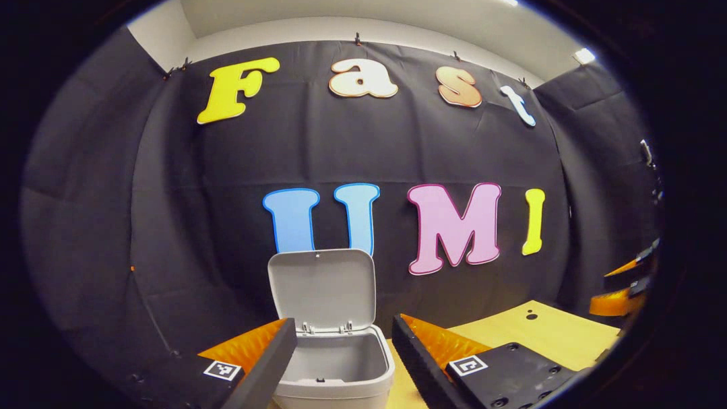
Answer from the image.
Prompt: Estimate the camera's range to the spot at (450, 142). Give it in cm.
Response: From where the picture was taken, the spot at (450, 142) is about 66.3 centimeters away.

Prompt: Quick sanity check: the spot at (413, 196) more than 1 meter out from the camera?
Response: No

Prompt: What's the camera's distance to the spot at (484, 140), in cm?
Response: Measured from the camera, the spot at (484, 140) is 67.5 centimeters away.

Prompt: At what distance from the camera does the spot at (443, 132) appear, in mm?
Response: The spot at (443, 132) has a depth from the camera of 664 millimeters.

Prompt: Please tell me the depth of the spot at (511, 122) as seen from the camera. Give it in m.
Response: Measured from the camera, the spot at (511, 122) is 0.694 meters away.

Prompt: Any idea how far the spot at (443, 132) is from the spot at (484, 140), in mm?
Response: A straight line from the spot at (443, 132) to the spot at (484, 140) would be 174 millimeters long.

